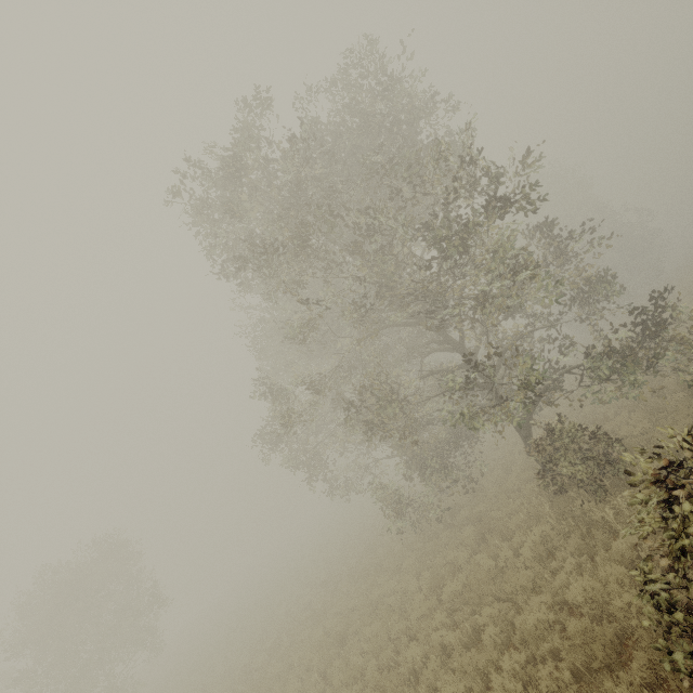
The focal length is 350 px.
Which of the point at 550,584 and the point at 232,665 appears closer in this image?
the point at 550,584

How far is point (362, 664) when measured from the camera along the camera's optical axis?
1055 centimetres

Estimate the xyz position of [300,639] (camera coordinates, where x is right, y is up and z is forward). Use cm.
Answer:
(-203, -1290, 1527)

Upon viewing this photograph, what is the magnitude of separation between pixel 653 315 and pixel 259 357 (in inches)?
687

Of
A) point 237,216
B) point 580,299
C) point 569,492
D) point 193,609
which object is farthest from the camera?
point 193,609

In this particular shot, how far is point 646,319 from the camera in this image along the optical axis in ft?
34.9

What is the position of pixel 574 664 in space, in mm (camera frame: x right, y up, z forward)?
(4009, -5589, 6094)

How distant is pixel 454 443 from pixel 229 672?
16714 millimetres

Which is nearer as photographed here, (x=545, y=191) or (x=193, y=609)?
(x=545, y=191)

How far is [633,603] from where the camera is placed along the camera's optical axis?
19.9 feet

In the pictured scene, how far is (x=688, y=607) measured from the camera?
14.5 ft

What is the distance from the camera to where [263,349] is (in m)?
20.7

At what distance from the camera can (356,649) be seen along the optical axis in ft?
38.1

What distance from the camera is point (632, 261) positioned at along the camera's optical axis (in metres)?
34.2

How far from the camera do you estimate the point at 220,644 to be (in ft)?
80.1

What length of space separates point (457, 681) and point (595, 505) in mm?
5363

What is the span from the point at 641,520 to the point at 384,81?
13809 millimetres

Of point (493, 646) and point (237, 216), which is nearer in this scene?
point (493, 646)

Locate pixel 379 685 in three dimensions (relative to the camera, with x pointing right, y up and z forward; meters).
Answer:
(0.84, -8.66, 8.84)

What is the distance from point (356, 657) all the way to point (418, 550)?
4.98 meters

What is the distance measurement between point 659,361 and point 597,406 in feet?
22.8

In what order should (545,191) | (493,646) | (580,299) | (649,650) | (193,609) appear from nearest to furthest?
(649,650)
(493,646)
(580,299)
(545,191)
(193,609)
